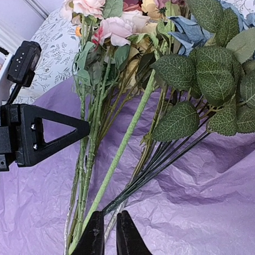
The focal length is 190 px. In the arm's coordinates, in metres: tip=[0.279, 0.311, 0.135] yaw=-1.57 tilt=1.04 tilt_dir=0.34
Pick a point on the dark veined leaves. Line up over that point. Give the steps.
Dark veined leaves: at (216, 85)
Where the gripper would land: (162, 214)
Gap right in the picture: about 0.081 m
Gap up in the picture: about 0.094 m
Picture right, in the arm's axes = (cos(yaw), sin(yaw)) = (cos(-1.57), sin(-1.57)) = (0.001, -1.000)
Picture up, in the arm's axes = (-sin(yaw), cos(yaw)) = (1.000, 0.001)
Move = gap right * picture right + gap up * picture up = 0.081 * (0.001, -1.000) + 0.094 * (1.000, 0.001) = (0.094, -0.081) m
New position = tip + move = (0.279, 0.311) + (0.094, -0.081) = (0.373, 0.230) m
Distance to move = sqrt(0.094^2 + (-0.081)^2) = 0.124 m
Lined up before the move (within 0.02 m)? 0.124 >= 0.02, so no
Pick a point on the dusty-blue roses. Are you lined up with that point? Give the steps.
Dusty-blue roses: at (188, 24)
Where the gripper would land: (162, 214)
Gap right in the picture: about 0.080 m
Gap up in the picture: about 0.159 m
Picture right, in the arm's axes = (cos(yaw), sin(yaw)) = (cos(-1.57), sin(-1.57)) = (0.001, -1.000)
Picture up, in the arm's axes = (-sin(yaw), cos(yaw)) = (1.000, 0.001)
Move = gap right * picture right + gap up * picture up = 0.080 * (0.001, -1.000) + 0.159 * (1.000, 0.001) = (0.159, -0.080) m
New position = tip + move = (0.279, 0.311) + (0.159, -0.080) = (0.438, 0.231) m
Distance to move = sqrt(0.159^2 + (-0.080)^2) = 0.178 m
Lined up (within 0.02 m)? 0.178 >= 0.02, so no
